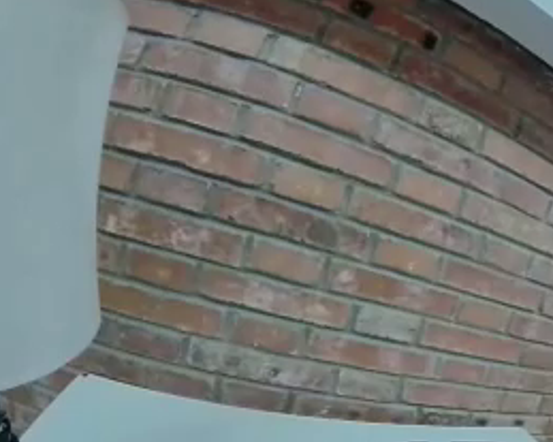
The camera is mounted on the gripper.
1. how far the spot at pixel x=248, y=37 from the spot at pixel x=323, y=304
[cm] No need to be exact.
42 cm
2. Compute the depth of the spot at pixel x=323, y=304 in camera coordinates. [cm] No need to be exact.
50 cm
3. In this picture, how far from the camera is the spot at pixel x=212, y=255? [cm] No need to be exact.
52 cm
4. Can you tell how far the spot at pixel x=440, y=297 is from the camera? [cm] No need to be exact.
48 cm
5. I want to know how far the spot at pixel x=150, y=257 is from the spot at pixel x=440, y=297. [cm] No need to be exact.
47 cm
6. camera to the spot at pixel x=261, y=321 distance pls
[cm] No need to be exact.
51 cm
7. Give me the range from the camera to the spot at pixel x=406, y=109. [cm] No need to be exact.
48 cm
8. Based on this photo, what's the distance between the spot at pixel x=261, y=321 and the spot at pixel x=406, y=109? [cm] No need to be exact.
40 cm
